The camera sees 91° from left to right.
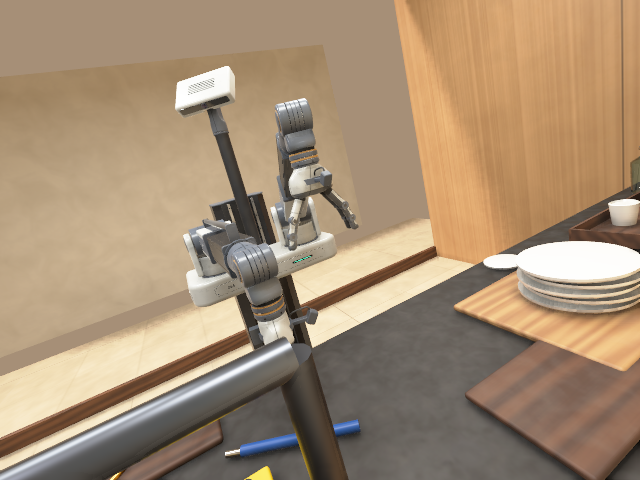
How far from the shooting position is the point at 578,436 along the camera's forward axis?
0.444 m

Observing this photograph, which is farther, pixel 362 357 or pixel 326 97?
pixel 326 97

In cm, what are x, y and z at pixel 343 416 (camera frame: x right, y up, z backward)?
(4.5, -34.0, -60.2)

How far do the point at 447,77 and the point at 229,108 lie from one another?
3.263 m

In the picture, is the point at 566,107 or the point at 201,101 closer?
the point at 201,101

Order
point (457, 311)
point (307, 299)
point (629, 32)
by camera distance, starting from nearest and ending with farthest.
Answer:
1. point (457, 311)
2. point (629, 32)
3. point (307, 299)

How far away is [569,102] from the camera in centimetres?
204.2

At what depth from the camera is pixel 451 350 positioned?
2.311ft

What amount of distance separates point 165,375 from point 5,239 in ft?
10.361

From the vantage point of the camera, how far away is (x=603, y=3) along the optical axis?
1756mm

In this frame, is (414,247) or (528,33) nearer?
(528,33)

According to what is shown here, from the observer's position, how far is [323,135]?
5.474 m

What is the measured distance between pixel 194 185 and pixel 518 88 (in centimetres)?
412.3

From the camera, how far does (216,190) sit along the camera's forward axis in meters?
4.829

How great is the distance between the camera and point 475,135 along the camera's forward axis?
2.705 m

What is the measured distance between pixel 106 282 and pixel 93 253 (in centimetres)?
43.6

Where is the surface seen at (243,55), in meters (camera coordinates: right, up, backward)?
(-1.167, 2.814, -4.761)

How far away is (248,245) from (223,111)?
15.645 feet

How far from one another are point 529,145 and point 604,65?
23.90 inches

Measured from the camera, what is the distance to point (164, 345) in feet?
10.313

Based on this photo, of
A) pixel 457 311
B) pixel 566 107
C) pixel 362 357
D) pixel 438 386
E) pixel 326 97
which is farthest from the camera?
pixel 326 97

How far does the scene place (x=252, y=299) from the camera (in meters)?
0.532

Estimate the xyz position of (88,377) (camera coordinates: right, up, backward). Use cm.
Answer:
(-214.8, -127.6, -289.6)
